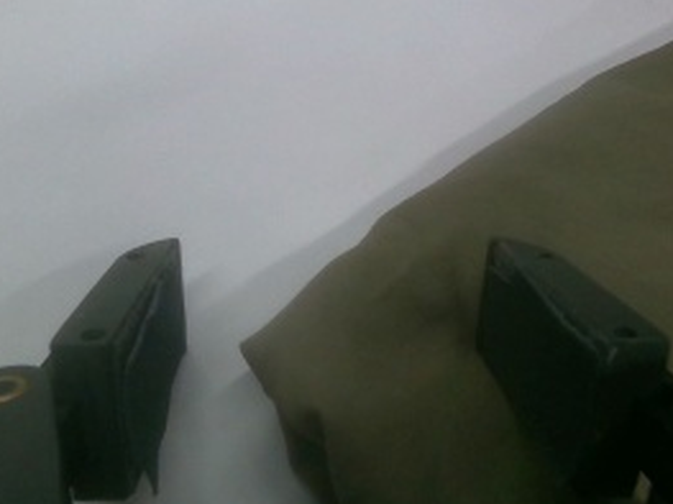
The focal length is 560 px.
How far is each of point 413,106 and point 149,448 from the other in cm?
11.1

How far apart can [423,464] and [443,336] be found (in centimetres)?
2.2

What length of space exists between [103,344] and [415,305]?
2.16 inches

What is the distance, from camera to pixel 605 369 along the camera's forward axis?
0.071 metres

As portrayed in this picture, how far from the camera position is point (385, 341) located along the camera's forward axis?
9.4cm

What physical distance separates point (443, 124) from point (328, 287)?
7.3cm

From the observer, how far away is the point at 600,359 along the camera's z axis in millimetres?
71

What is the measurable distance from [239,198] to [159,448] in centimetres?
5.7

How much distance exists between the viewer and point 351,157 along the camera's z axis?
13.6 centimetres

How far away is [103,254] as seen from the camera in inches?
4.26

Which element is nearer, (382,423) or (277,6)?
(382,423)

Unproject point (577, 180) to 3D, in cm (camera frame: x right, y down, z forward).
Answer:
(5.4, -1.6, 13.1)

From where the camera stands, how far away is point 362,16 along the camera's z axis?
0.164 m

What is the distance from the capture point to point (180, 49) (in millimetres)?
141

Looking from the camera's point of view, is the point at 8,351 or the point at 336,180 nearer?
the point at 8,351

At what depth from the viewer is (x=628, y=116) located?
150 millimetres

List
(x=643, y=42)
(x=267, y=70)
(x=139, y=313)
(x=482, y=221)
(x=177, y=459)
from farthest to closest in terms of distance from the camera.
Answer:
(x=643, y=42) > (x=267, y=70) > (x=482, y=221) > (x=177, y=459) > (x=139, y=313)

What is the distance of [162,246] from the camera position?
8.6 centimetres

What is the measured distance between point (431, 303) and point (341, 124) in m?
0.060

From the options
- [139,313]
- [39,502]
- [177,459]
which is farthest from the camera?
[177,459]

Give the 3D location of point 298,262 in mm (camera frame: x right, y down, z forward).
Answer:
(-8, 2, 118)

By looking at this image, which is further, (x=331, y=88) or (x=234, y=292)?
(x=331, y=88)

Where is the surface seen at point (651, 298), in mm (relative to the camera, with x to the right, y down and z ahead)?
(60, 9, 112)
